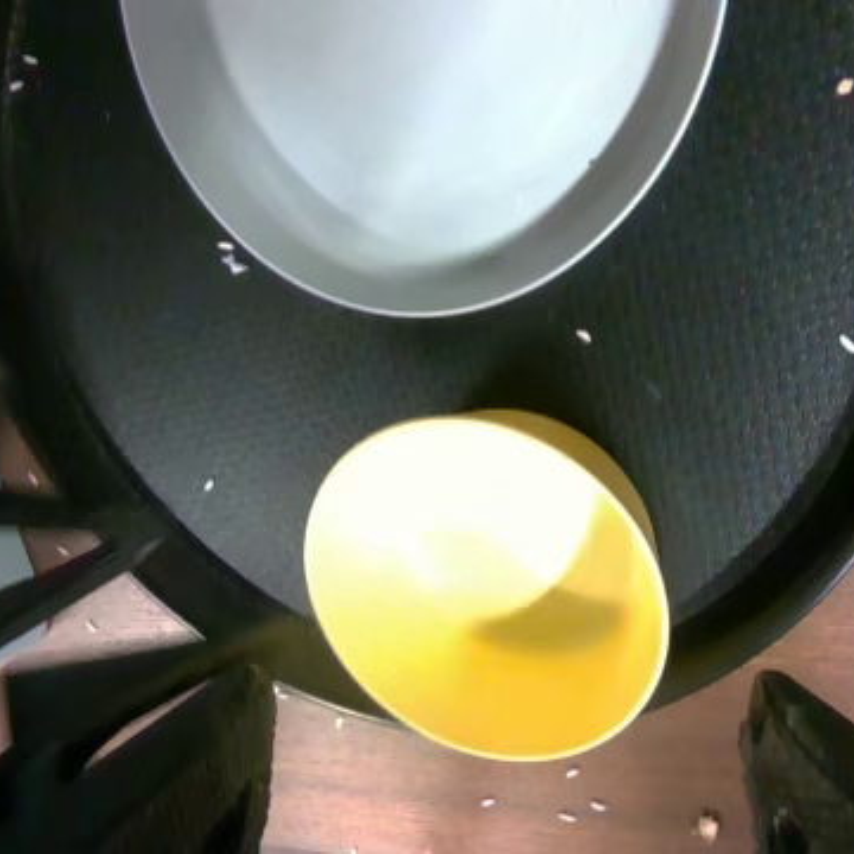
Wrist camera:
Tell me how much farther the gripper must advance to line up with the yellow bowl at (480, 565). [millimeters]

168 mm.

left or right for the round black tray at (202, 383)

Left.

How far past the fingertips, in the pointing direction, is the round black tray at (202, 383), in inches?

8.6 in.

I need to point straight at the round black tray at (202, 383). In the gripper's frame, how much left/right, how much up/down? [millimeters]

Left 123 mm, down 43 mm.

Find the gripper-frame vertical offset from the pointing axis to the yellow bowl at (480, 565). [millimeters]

Down 96 mm.

